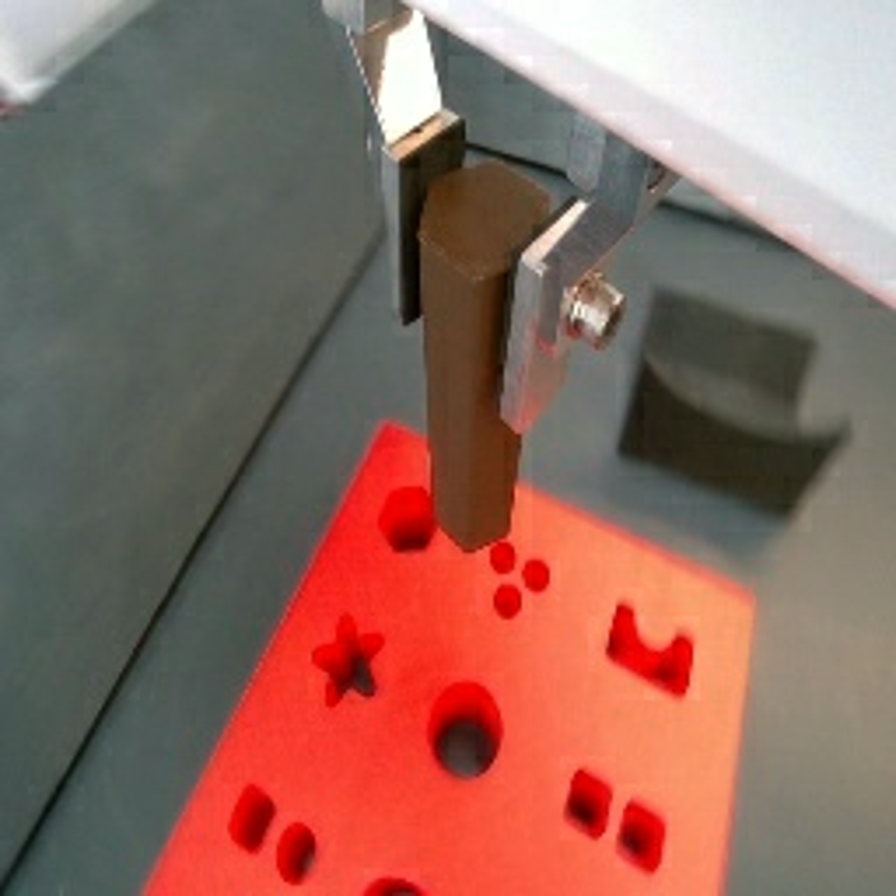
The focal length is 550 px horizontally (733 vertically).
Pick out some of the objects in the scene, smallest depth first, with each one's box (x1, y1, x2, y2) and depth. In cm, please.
- red board with holes: [147, 427, 752, 896], 27.2 cm
- dark curved block: [620, 294, 847, 514], 41.6 cm

